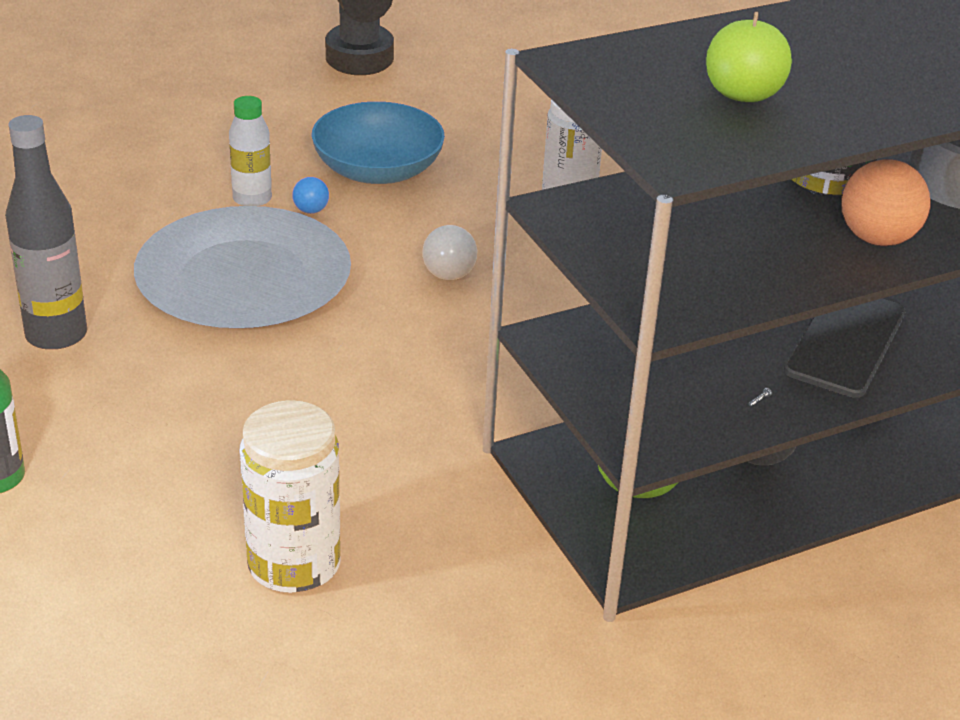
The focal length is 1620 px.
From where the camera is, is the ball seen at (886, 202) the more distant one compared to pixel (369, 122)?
no
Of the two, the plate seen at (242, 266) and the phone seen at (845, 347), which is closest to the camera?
the phone
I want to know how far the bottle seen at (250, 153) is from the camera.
about 1.74m
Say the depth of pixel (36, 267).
about 1.50m
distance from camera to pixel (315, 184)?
about 1.75m
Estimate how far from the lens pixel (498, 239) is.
about 1.33m
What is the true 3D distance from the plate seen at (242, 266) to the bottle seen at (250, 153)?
about 0.14m
